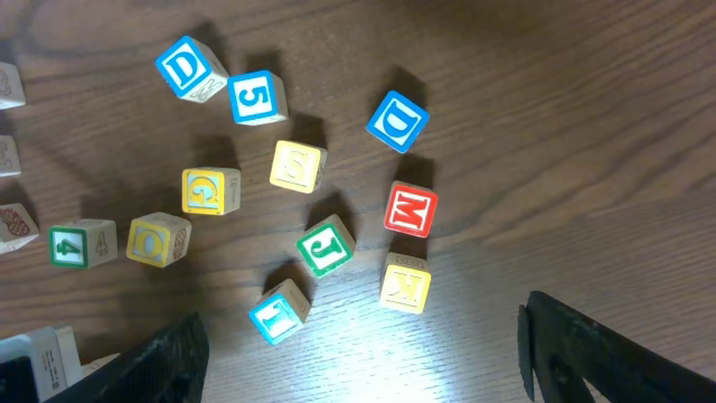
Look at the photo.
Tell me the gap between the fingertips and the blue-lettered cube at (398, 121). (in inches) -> 6.5in.
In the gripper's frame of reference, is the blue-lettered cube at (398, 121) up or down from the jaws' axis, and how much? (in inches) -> Up: 0.8in.
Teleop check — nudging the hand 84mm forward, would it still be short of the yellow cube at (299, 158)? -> Yes.
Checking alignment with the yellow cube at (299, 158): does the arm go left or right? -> Left.
